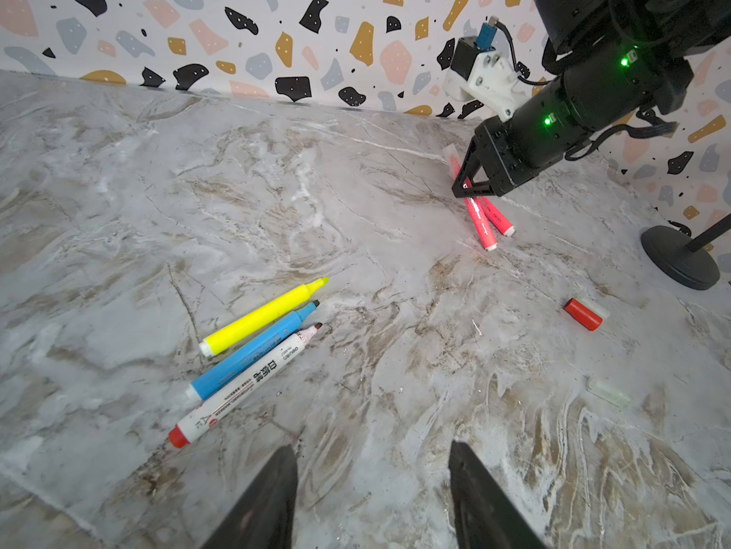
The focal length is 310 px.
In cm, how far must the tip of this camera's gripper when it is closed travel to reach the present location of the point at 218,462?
17.2

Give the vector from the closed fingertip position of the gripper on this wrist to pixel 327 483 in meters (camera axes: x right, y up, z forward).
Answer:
(-0.030, -0.086, 0.123)

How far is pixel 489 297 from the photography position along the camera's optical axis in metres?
0.348

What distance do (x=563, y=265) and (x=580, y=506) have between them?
0.271 m

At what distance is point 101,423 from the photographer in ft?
0.696

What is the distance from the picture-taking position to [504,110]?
30.5 cm

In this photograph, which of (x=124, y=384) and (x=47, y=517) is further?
(x=124, y=384)

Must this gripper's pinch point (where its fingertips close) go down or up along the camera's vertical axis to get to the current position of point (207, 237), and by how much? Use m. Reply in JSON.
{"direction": "up", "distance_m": 0.087}

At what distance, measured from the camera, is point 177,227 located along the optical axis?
0.316 meters

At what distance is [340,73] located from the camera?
0.526 m

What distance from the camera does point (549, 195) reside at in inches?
19.93

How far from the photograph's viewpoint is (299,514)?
0.203 metres

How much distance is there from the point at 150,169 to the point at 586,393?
1.689 feet

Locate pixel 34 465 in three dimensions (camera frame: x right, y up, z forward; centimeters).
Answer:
(-20.4, -11.0, 19.3)

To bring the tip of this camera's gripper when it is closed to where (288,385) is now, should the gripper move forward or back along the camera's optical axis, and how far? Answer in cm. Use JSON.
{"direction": "forward", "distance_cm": 15.7}

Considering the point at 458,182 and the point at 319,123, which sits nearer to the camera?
the point at 458,182

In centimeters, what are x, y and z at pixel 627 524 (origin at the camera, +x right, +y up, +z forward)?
(21.4, -19.1, 23.7)

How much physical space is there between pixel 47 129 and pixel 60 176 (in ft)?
0.262

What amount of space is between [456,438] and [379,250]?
195 mm

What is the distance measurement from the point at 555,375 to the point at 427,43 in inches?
20.25

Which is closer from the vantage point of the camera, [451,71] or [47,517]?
[47,517]

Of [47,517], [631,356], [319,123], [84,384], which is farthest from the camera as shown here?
[319,123]

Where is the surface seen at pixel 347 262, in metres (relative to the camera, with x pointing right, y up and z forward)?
(-0.019, 0.011, 0.335)

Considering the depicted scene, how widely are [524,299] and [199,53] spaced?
0.541 meters

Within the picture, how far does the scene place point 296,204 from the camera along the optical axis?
0.369m

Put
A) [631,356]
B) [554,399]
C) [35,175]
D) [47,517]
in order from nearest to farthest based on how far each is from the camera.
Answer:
[47,517], [554,399], [35,175], [631,356]

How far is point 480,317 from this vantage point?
329mm
